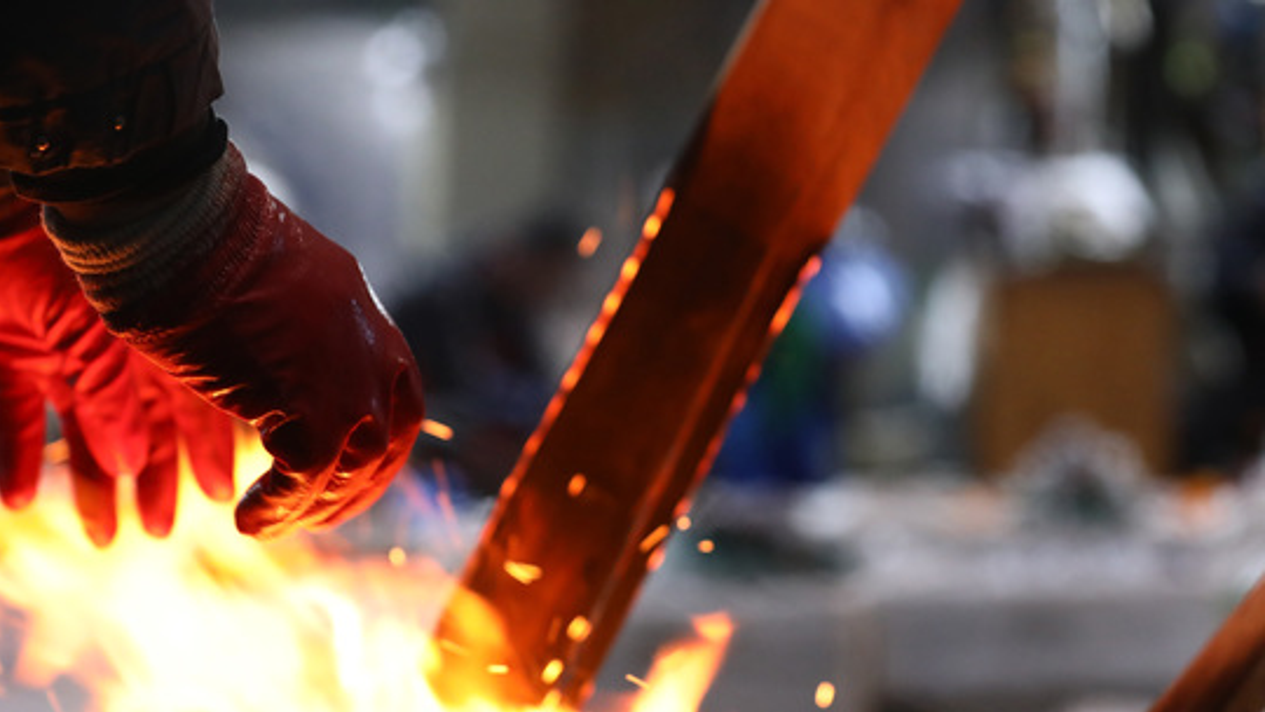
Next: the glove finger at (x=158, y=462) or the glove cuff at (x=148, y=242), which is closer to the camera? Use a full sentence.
The nearer to the camera, of the glove finger at (x=158, y=462) and the glove cuff at (x=148, y=242), is the glove cuff.
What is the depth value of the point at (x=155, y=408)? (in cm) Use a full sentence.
The distance between the lens and the point at (x=155, y=408) is 122.6 cm.
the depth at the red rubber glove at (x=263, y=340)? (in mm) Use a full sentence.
The red rubber glove at (x=263, y=340) sits 1058 mm from the camera.
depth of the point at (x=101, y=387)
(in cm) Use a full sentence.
Seen from the camera, the point at (x=101, y=387) lies at a depth of 120.4 cm.
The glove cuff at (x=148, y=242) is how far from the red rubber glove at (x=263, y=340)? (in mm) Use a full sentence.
As the crow flies, the red rubber glove at (x=263, y=340) to the glove cuff at (x=148, y=242) is 64 mm.
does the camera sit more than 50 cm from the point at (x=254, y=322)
Yes.
